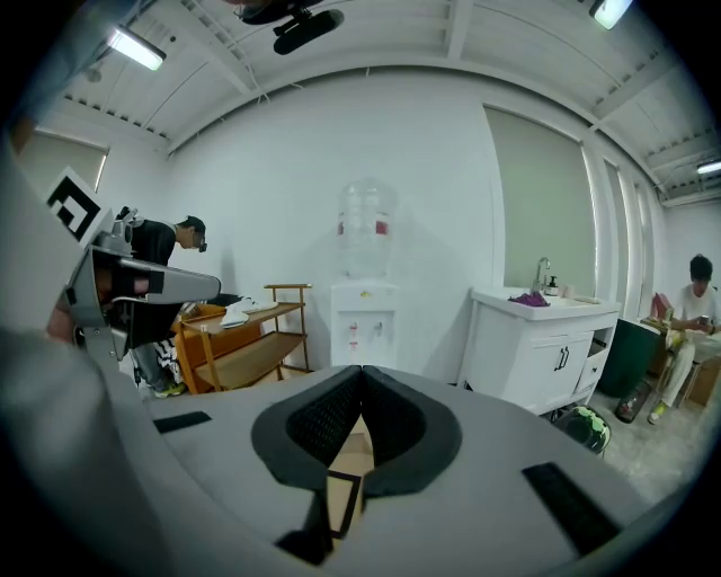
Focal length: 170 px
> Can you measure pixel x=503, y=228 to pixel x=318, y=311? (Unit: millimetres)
1388 mm.
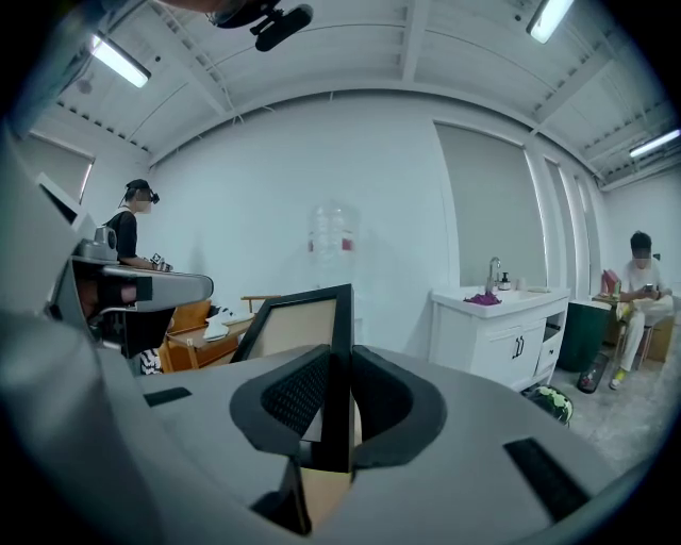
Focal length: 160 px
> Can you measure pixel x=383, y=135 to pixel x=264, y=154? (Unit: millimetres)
1085 mm.
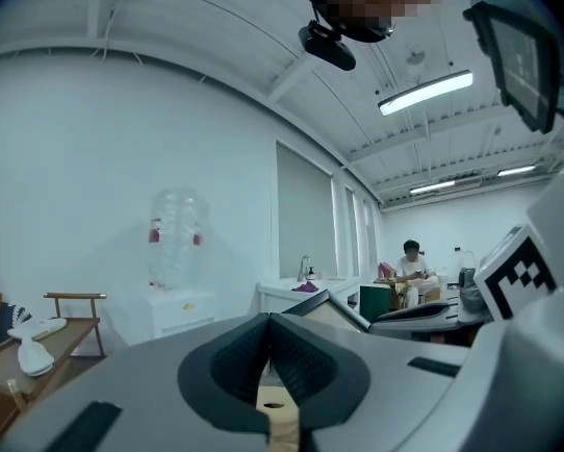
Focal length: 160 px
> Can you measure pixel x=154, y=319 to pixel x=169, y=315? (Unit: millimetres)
56 mm.
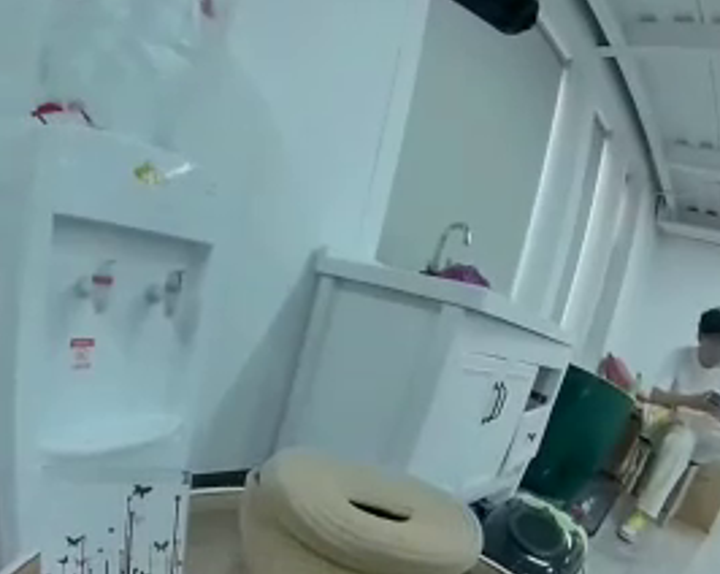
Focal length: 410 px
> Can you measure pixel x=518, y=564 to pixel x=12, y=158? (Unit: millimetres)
1358 mm.
